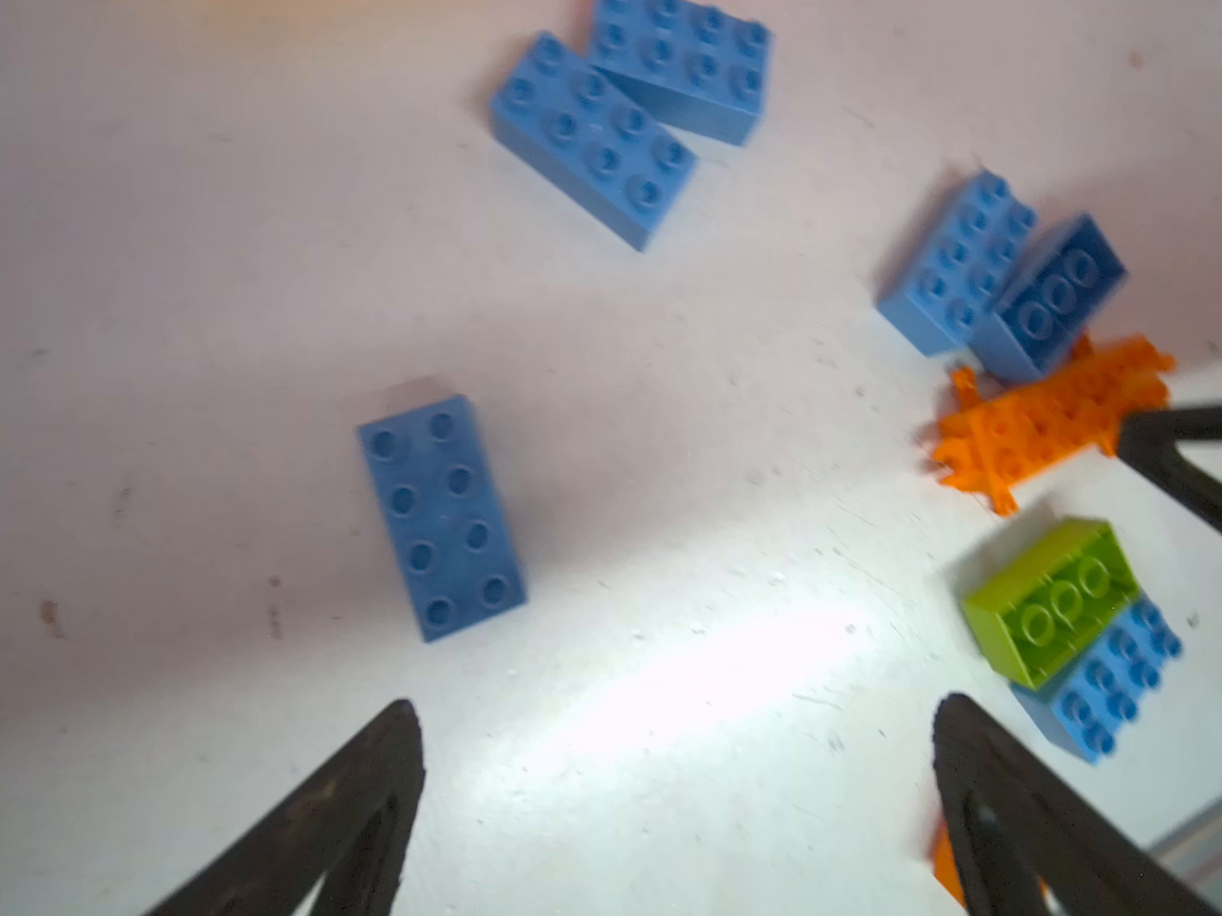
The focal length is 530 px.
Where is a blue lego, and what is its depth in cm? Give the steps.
Pixel: (683, 56)
Edges: (592, 30), (764, 91)
Size in pixels = sqrt((764 - 592)^2 + (91 - 30)^2) = 182 px
True size: about 6.1 cm
Depth = focal length * true size / size in pixels = 530 * 6.1 / 182 = 17.8 cm
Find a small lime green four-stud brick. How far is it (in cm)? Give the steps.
Pixel: (1048, 604)
Edges: (986, 656), (1119, 548)
Size in pixels = sqrt((1119 - 986)^2 + (656 - 548)^2) = 171 px
True size: about 6.9 cm
Depth = focal length * true size / size in pixels = 530 * 6.9 / 171 = 21.4 cm
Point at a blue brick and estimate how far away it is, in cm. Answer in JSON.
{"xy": [567, 122], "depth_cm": 17.2}
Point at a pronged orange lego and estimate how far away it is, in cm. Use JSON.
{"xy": [1010, 435], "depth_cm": 20.8}
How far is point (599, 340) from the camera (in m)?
0.191
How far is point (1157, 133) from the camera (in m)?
0.256
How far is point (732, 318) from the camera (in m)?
0.203
